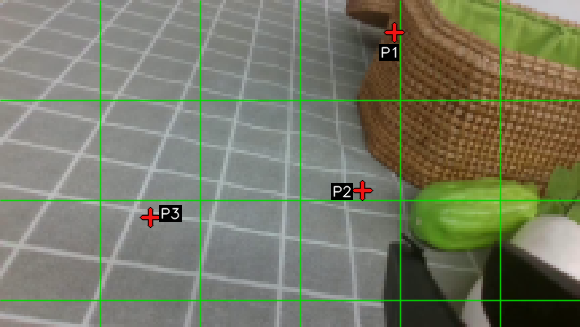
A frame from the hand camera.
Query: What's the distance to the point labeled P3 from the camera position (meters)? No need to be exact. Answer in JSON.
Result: {"value_m": 0.25}
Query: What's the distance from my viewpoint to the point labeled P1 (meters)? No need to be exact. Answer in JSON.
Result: {"value_m": 0.36}
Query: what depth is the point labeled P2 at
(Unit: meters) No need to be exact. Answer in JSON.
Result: {"value_m": 0.33}
